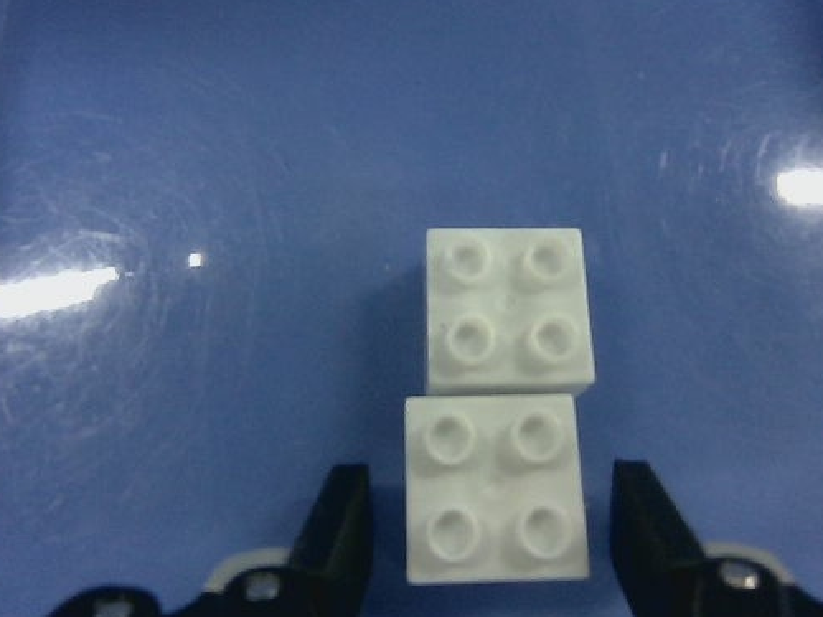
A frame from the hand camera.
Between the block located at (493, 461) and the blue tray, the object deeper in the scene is the blue tray.
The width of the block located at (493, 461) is 0.031 m.
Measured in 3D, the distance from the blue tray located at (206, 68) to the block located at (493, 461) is 0.119 m.
